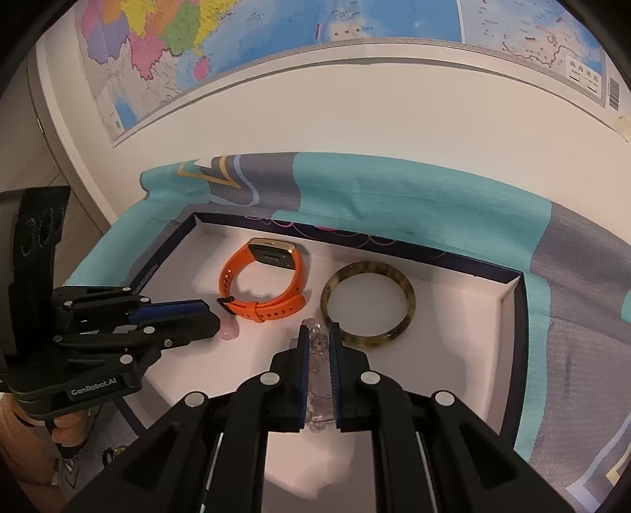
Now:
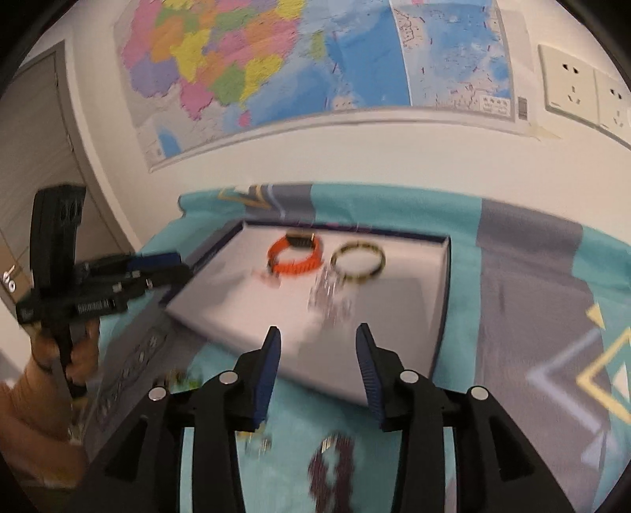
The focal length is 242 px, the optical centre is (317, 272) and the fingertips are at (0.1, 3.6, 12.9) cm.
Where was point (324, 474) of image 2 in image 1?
out of view
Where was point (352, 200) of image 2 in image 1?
[360, 181]
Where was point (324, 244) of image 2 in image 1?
[310, 264]
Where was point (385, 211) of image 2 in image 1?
[411, 202]
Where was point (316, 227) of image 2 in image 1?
[300, 228]
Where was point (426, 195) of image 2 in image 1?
[475, 183]
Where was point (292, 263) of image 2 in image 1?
[257, 298]
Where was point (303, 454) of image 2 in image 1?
out of view
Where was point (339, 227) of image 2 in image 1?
[338, 231]
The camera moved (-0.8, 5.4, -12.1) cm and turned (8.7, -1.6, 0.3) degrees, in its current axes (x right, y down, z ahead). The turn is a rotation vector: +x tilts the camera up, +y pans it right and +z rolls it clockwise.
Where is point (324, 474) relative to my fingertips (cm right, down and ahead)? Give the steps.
Same point in image 1: out of view, so can't triangulate
Depth ≈ 12.3 cm
Right of the camera ≈ 0.5 cm
Down from the camera ≈ 13.8 cm
From the fingertips = (right, down, depth) − fingertips = (0.5, 13.8, 12.3) − (0.1, 3.6, 12.9) = (0.4, 10.2, -0.6) cm
If I closed now, would that point be between the fingertips? no
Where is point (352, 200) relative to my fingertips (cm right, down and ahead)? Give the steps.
Same point in image 1: (360, 181)
Lens distortion: small
Corrected for the turn = (360, 181) rotated by (-8.7, 1.6, -0.3) degrees = (365, 220)
Disparity in y = 220 − 200 = 20 px
Pixels from centre = 220 − 272 = -52 px
Depth = (focal length × move down − pixels from centre × move ahead) / disparity = (242 × 5.4 − (-52) × (-12.1)) / 20 = (1306.8 − 629.2) / 20 = 677.6 / 20 = 33.9 cm
Right of the camera ≈ 5.2 cm
Down from the camera ≈ -10.6 cm
From the fingertips = (right, down, depth) − fingertips = (5.2, -10.6, 33.9) − (0.1, 3.6, 12.9) = (5.1, -14.2, 21.0) cm
If I closed now, would that point be between the fingertips? no
